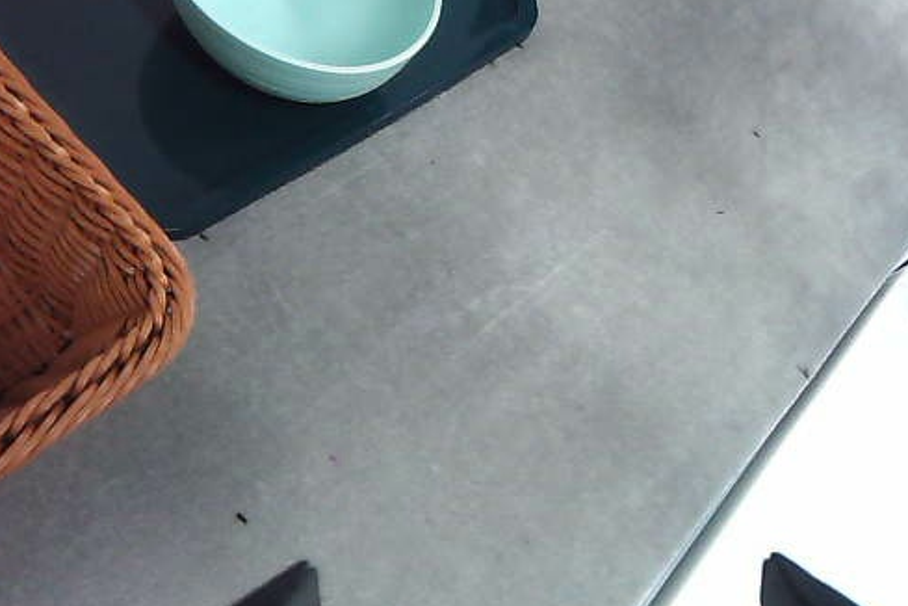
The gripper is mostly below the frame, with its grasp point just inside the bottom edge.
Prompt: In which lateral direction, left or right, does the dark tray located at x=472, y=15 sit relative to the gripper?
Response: Left.

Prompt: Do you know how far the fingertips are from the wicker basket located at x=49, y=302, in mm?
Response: 276 mm.

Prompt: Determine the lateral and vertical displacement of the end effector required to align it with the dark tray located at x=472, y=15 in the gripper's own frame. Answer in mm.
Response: Left: 40 mm / up: 95 mm.

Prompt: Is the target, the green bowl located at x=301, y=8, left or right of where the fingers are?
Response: Left.

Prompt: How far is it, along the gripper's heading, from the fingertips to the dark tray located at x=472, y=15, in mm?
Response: 402 mm.

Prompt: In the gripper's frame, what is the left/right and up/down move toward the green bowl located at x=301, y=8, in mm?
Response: Left: 121 mm / up: 96 mm.

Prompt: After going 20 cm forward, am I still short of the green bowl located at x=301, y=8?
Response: Yes.

